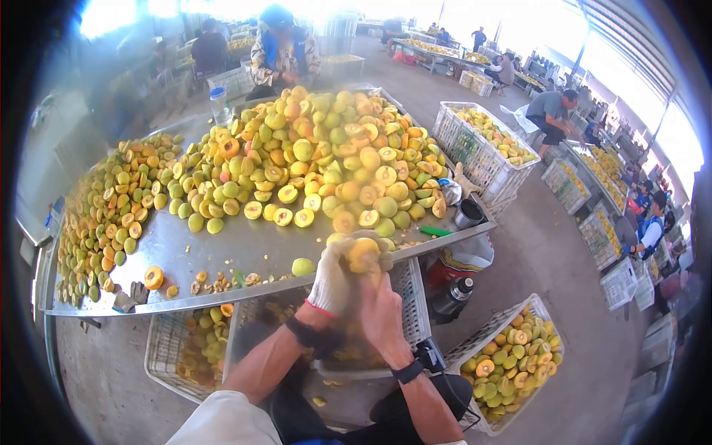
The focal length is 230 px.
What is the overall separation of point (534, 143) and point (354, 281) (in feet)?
11.194

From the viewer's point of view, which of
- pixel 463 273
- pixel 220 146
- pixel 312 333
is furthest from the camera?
pixel 463 273

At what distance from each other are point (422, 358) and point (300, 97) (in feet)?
2.816

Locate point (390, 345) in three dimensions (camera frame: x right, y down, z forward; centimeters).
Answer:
(4.4, 19.4, 32.7)

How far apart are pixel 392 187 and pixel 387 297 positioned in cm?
45.7

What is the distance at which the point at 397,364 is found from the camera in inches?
12.56

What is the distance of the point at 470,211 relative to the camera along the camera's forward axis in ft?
2.635

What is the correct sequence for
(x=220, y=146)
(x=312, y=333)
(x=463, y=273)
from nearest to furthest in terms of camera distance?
(x=312, y=333) → (x=220, y=146) → (x=463, y=273)

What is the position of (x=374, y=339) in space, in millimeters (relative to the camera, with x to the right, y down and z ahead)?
(19, 183, 326)

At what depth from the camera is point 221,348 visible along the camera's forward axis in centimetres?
63.2

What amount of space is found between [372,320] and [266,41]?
1615 mm

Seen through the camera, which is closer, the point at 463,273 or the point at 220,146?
the point at 220,146

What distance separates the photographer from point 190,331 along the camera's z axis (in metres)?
0.670

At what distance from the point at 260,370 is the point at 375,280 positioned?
9.81 inches

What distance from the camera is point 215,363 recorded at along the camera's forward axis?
0.594m

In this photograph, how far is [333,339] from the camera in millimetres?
339

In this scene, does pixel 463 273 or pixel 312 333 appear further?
pixel 463 273

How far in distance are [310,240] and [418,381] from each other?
46.4 centimetres

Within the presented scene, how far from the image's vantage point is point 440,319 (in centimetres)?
92.1

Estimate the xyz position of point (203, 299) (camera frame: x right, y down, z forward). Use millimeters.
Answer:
(-389, 184, 434)

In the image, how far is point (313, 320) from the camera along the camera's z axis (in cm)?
32.6

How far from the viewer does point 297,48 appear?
1.121 metres
